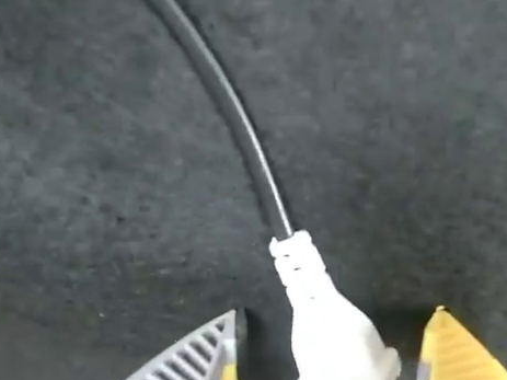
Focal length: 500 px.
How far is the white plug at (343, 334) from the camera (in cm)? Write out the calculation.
Actual size ≈ 2.2 cm
Opposite edges: (291, 345), (376, 328)
Apparent size = √((376 - 291)² + (345 - 328)²) = 87 px
Depth = focal length · actual size / apparent size = 500 · 2.2 / 87 = 12.6 cm
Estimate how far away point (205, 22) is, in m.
0.10
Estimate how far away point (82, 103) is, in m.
0.11
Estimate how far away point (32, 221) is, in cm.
12.8
